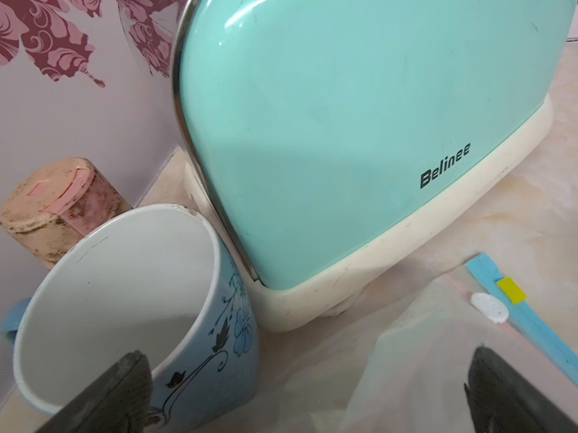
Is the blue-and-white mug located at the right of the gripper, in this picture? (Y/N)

N

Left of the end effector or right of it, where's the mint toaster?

right

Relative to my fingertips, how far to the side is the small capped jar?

left: 0.113 meters

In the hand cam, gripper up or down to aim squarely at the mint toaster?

up

